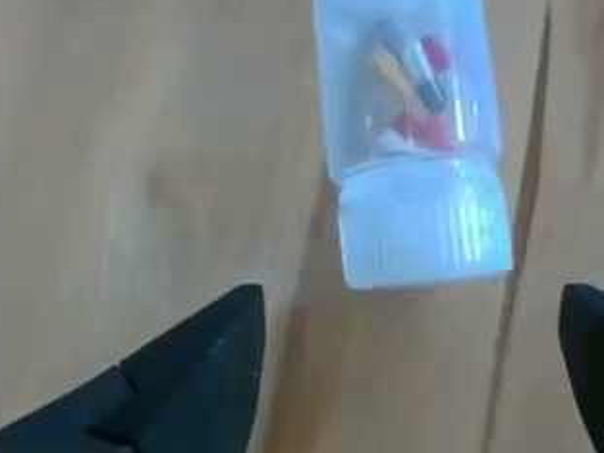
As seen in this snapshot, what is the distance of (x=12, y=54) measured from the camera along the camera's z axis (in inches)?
5.79

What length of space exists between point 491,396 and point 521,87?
0.07 m

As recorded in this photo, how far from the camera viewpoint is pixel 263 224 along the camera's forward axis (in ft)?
0.44

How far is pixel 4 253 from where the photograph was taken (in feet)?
0.45

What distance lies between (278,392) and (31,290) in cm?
5.5

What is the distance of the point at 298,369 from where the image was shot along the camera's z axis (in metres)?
0.13

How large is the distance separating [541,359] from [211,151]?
82 mm

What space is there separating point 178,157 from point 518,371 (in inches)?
3.33

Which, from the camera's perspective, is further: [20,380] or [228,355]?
[20,380]

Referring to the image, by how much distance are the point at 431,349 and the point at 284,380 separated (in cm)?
3.0

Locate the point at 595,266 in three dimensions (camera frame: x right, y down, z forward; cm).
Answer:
(6.2, 0.9, 12.8)

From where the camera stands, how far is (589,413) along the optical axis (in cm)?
9.2

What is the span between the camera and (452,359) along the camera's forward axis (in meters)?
0.13

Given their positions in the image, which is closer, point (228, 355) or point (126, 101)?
point (228, 355)

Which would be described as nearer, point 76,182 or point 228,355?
point 228,355

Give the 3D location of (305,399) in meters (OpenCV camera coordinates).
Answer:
(0.001, 0.035, 0.127)

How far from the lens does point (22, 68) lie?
0.480 feet

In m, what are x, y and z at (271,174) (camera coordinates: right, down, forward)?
(-0.006, -0.011, 0.137)

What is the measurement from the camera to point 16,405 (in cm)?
13.2

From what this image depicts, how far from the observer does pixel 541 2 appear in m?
0.14

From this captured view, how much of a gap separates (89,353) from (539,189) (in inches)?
3.92
